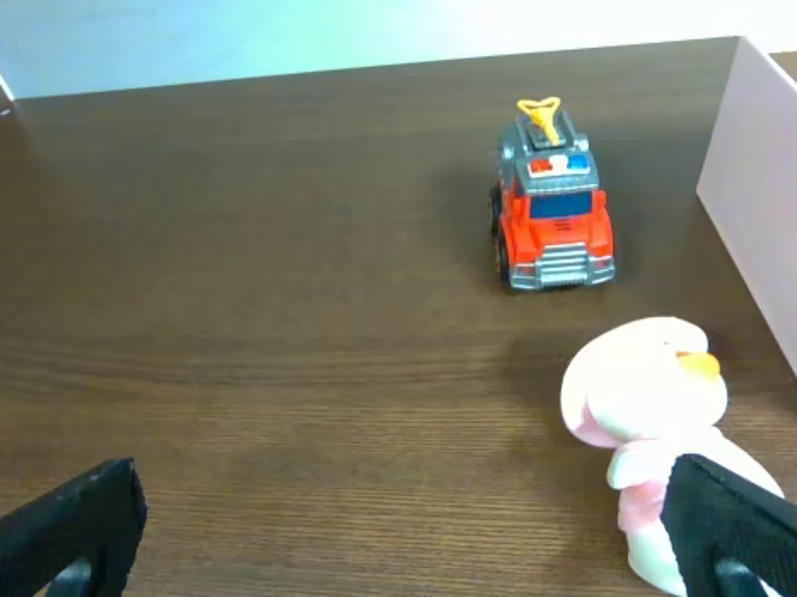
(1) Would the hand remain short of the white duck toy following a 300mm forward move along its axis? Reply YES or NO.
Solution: NO
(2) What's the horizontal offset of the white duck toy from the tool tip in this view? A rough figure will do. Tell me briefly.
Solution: Best guess: 91mm right.
